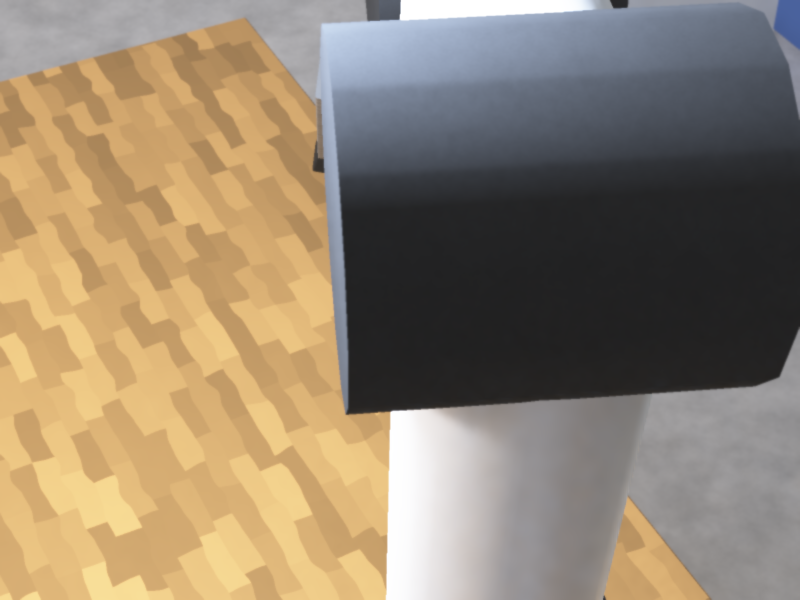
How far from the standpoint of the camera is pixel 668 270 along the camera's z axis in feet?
1.292

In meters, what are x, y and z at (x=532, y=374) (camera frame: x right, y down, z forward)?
(0.033, 0.019, 0.412)

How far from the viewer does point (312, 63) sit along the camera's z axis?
2865 mm

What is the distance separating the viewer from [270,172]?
123.1 cm

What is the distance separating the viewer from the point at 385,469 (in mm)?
1010

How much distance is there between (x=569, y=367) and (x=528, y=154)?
2.25 inches

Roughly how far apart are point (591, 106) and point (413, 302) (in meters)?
0.064

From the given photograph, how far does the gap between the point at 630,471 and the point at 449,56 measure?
171mm

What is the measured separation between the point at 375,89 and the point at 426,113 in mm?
14

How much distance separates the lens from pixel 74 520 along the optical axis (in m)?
0.979

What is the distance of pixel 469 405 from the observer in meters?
0.439

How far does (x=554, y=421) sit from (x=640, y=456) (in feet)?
5.770

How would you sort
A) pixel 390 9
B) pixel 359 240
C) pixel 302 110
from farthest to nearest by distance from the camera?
pixel 302 110
pixel 390 9
pixel 359 240

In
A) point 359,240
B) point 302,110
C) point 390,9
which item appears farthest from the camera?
point 302,110

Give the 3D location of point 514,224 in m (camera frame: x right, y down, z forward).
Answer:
(0.027, -0.018, 0.388)

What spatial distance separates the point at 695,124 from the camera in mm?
394

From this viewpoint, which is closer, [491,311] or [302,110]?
[491,311]

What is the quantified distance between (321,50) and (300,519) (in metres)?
0.573

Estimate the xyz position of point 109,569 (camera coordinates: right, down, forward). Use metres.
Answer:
(-0.168, 0.156, 0.952)

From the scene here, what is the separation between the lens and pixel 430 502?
0.503 metres

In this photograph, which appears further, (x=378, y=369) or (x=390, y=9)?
(x=390, y=9)

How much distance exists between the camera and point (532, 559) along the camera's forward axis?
510 millimetres
